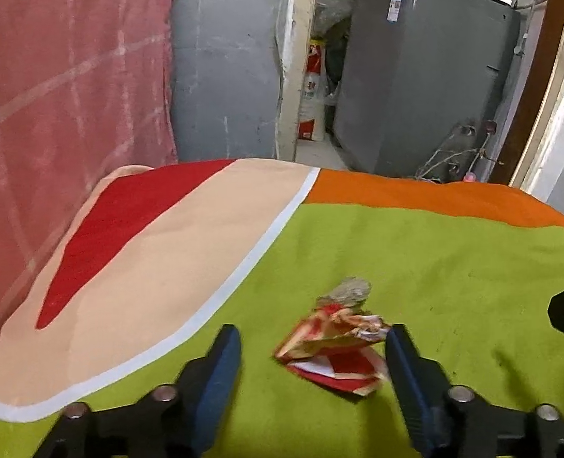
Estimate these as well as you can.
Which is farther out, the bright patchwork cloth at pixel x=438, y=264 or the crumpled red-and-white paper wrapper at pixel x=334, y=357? bright patchwork cloth
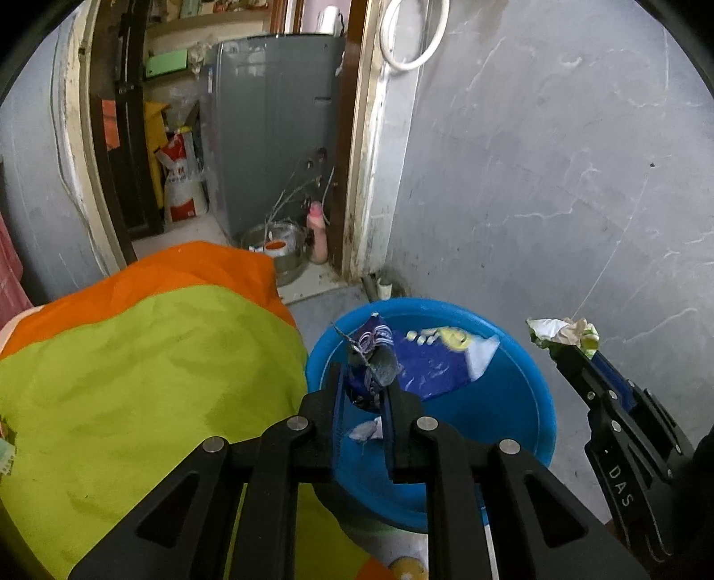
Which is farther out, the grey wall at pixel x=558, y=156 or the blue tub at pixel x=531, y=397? grey wall
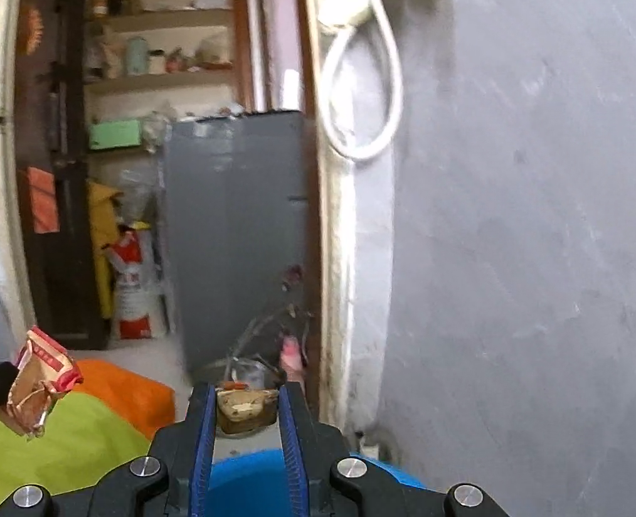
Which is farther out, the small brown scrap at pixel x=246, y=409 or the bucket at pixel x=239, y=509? bucket
